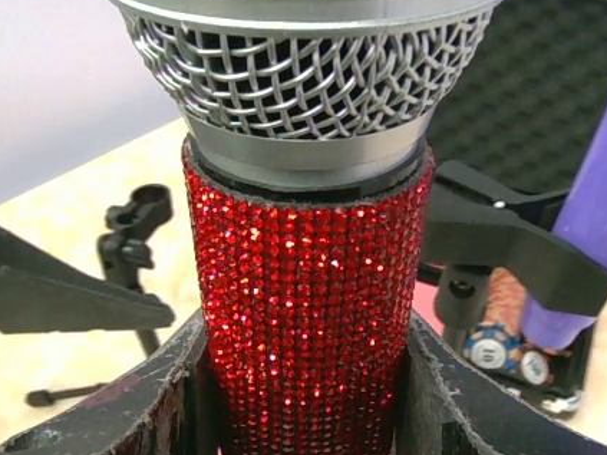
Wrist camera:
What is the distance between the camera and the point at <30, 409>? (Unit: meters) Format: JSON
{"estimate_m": 0.537}
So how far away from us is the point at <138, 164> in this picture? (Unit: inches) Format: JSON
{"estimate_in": 30.4}
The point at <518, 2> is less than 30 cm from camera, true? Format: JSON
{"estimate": false}
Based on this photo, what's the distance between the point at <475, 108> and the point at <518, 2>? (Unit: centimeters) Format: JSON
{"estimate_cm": 10.8}
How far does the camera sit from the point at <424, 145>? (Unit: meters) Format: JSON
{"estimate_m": 0.094}
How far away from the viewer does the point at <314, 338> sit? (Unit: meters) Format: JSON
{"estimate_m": 0.097}
